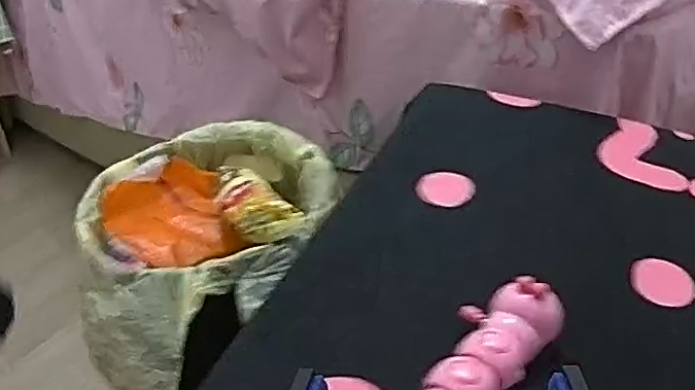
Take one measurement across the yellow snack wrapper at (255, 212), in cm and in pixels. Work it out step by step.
Real size ≈ 4.5 cm
Edges: (235, 236), (275, 189)
Size in pixels = √((275 − 235)² + (236 − 189)²) = 62 px
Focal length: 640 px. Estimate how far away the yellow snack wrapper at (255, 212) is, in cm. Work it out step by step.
Distance = focal length × real size ÷ size in pixels = 640 × 4.5 ÷ 62 = 46.5 cm
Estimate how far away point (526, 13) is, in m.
0.623
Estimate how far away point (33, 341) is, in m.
1.013
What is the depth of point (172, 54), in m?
1.006
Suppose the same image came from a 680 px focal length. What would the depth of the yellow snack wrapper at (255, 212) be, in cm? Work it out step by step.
Distance = focal length × real size ÷ size in pixels = 680 × 4.5 ÷ 62 = 49.4 cm
